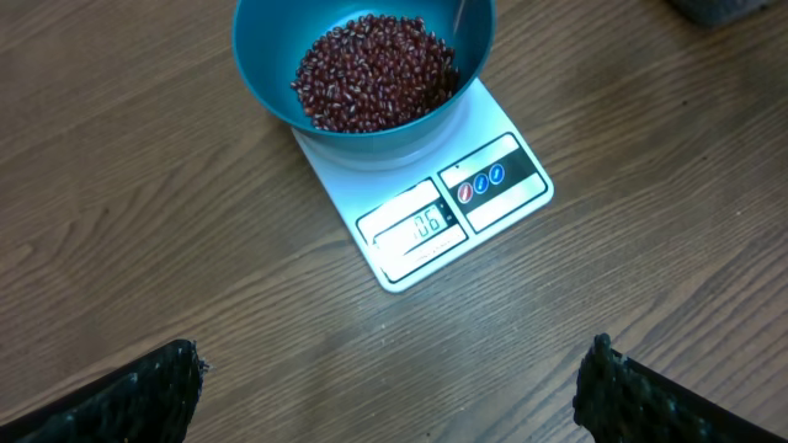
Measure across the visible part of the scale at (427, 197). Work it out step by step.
Actual size ≈ 15.3 cm
Edges: (340, 215), (508, 117)
Size in the image = √((508 − 340)² + (215 − 117)²) = 194 px
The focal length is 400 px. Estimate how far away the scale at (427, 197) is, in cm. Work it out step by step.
Distance from the camera = focal length × actual size / size in the image = 400 × 15.3 / 194 = 31.5 cm
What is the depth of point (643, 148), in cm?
32.7
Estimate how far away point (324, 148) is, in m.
0.290
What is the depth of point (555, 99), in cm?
34.4
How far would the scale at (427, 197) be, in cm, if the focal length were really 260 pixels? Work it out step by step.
Distance from the camera = focal length × actual size / size in the image = 260 × 15.3 / 194 = 20.5 cm
